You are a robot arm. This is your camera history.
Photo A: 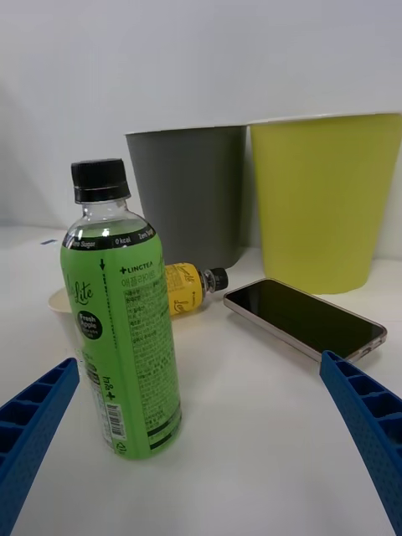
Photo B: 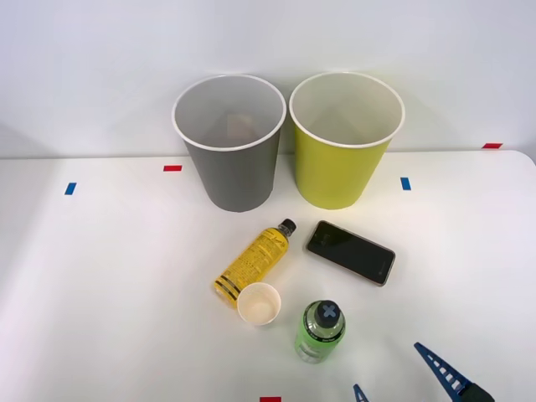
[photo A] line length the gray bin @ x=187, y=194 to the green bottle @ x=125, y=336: 331 millimeters
